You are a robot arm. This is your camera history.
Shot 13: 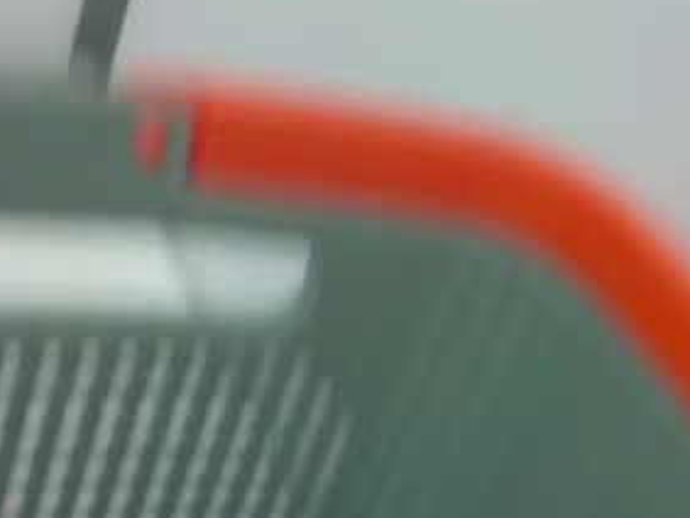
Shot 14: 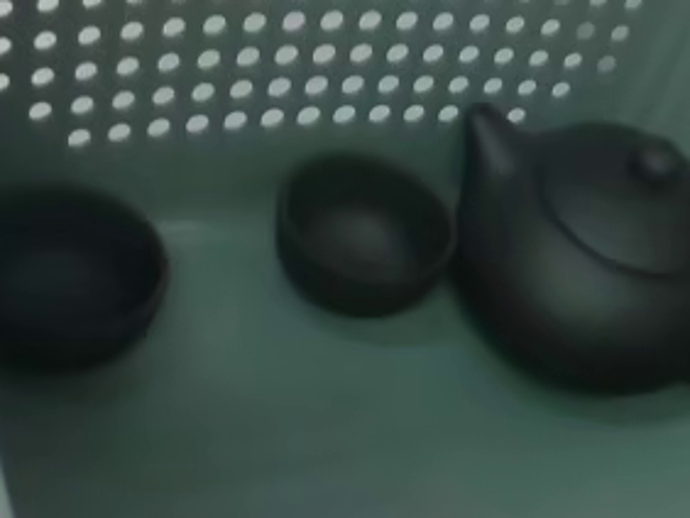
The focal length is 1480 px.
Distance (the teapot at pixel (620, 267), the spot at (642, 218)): 0.6 inches.
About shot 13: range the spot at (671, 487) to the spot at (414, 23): 8.5 inches.
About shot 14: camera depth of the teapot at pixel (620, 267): 14.8 inches.
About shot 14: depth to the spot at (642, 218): 14.9 inches.
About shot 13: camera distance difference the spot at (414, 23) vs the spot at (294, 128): 6.1 inches.
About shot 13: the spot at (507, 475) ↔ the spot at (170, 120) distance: 5.8 inches.
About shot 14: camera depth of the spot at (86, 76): 14.3 inches.
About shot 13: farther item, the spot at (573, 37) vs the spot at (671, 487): The spot at (573, 37).
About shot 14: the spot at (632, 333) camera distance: 14.9 inches.
